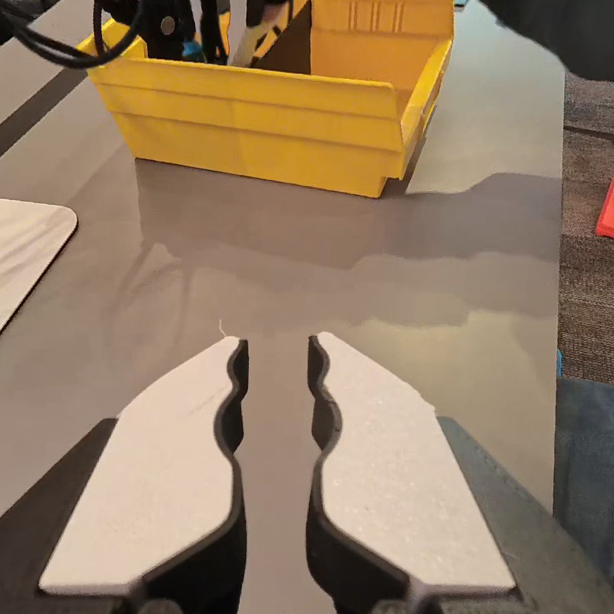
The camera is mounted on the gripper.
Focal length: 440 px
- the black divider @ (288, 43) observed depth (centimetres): 48.0
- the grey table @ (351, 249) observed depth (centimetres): 38.5
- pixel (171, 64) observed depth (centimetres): 38.3
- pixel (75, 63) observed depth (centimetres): 35.2
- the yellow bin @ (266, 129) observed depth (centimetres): 40.3
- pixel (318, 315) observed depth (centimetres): 34.1
